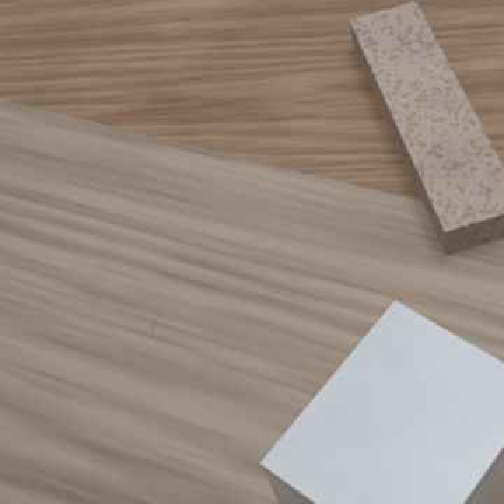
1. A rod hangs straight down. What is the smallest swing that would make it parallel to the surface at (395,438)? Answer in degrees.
90
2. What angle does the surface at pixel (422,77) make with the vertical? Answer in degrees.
90
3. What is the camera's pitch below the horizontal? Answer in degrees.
53
